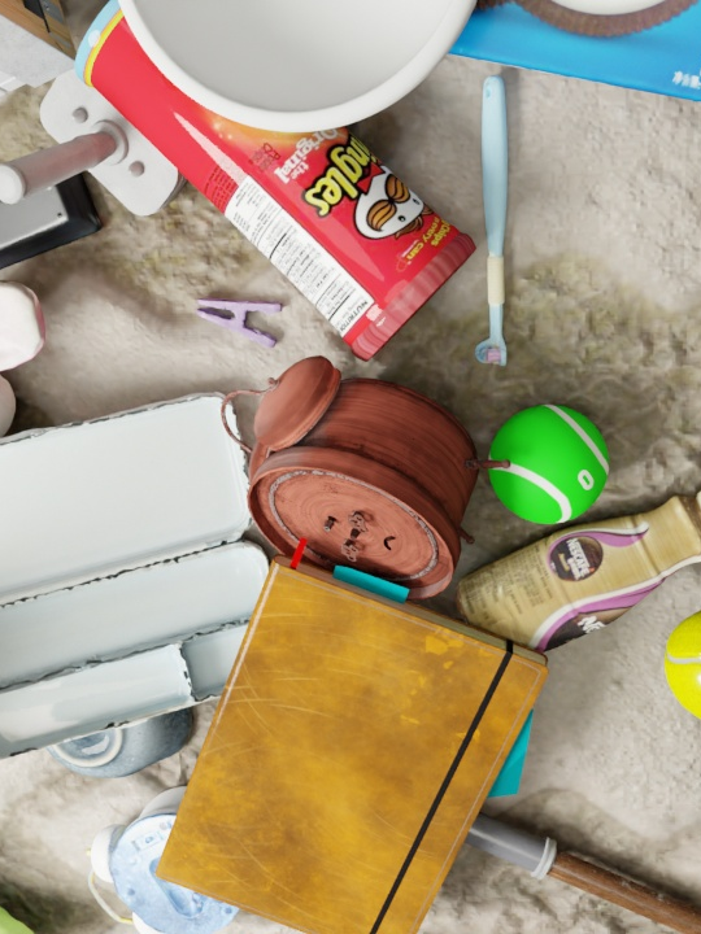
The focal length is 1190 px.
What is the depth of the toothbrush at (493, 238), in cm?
64.8
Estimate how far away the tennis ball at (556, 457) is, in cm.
65.3
